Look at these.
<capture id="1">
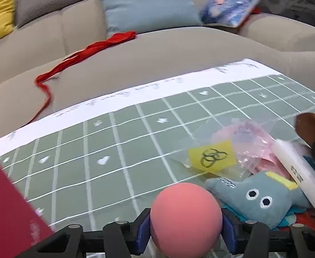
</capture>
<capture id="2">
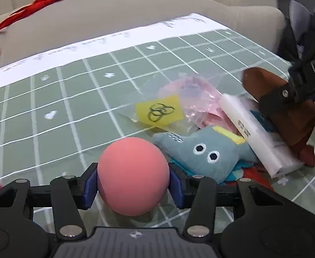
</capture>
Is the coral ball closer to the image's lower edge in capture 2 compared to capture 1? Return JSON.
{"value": "no"}

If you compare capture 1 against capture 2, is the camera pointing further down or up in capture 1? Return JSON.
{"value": "up"}

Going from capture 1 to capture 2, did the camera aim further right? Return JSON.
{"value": "yes"}

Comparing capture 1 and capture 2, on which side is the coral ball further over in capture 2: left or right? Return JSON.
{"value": "left"}

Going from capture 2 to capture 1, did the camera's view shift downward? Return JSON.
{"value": "no"}

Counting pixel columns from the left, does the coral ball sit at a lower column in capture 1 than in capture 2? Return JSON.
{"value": "no"}

